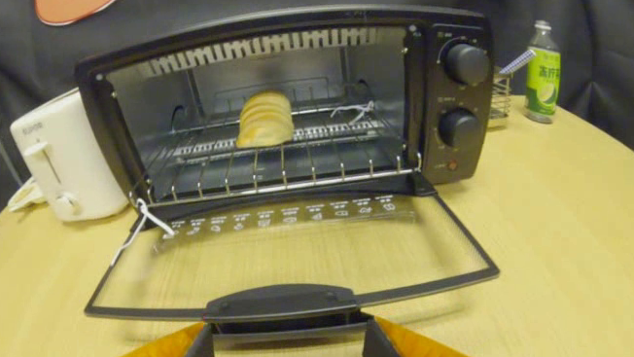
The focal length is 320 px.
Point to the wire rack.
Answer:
(282, 160)

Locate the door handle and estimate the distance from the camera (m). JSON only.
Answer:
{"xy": [282, 302], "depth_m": 0.151}

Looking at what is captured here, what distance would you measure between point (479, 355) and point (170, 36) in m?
0.310

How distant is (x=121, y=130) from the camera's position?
224 millimetres

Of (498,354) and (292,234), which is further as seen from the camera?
(292,234)

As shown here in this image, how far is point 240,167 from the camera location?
0.295 meters

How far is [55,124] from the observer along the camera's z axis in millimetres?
230

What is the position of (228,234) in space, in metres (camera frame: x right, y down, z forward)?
(-0.076, 0.055, 0.261)

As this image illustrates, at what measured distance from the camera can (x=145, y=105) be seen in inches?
10.48

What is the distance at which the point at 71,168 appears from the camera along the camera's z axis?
255mm

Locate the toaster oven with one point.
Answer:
(292, 106)

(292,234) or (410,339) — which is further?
(292,234)

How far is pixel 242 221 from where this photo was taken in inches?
10.86

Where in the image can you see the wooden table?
[592, 238]

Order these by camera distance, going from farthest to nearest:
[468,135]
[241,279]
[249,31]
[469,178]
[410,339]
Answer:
[469,178] → [468,135] → [241,279] → [249,31] → [410,339]

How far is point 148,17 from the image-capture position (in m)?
0.509

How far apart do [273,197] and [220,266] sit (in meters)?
0.084

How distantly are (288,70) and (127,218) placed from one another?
0.296 meters

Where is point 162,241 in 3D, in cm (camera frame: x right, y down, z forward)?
(-13.9, 6.3, 25.9)

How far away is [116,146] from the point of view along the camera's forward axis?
0.743ft

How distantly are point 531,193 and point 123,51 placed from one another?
399mm
